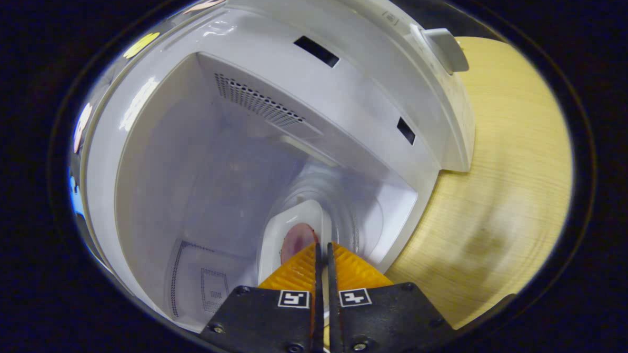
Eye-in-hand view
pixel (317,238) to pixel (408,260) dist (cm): 10.3
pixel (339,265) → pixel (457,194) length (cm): 14.6
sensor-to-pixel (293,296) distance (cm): 5.9
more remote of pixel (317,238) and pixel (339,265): pixel (317,238)
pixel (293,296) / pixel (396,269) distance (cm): 13.9
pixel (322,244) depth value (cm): 13.1
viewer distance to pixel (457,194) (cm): 13.2
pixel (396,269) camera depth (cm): 14.3
